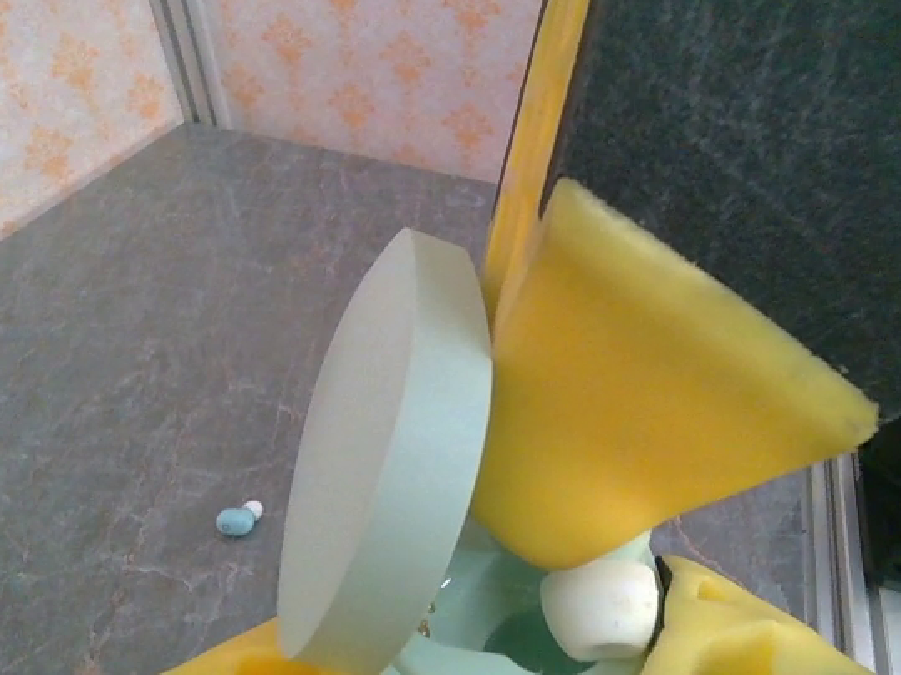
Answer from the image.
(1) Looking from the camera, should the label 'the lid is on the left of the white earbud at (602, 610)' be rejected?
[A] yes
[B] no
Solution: B
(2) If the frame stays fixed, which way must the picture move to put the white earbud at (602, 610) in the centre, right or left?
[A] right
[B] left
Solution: B
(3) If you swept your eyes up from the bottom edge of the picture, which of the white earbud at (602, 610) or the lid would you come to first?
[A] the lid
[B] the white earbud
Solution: B
